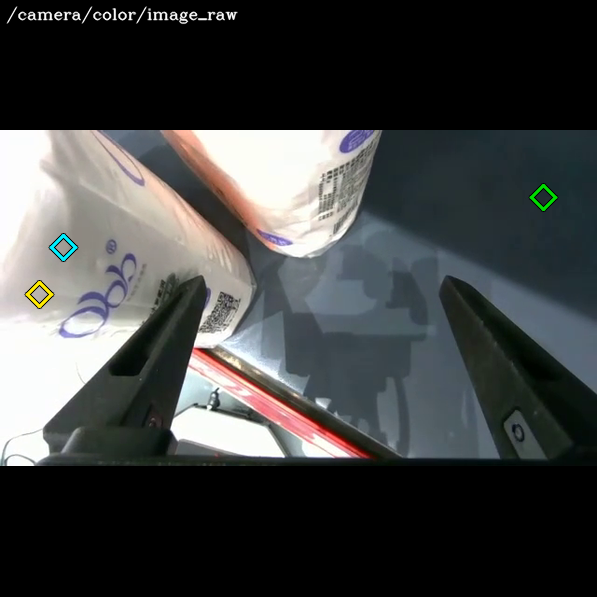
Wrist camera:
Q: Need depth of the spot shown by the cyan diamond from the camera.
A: about 7.5 cm
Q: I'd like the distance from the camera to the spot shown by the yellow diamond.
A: about 7.4 cm
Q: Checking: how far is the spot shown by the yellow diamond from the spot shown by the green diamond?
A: about 28.5 cm
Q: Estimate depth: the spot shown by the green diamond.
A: about 21.5 cm
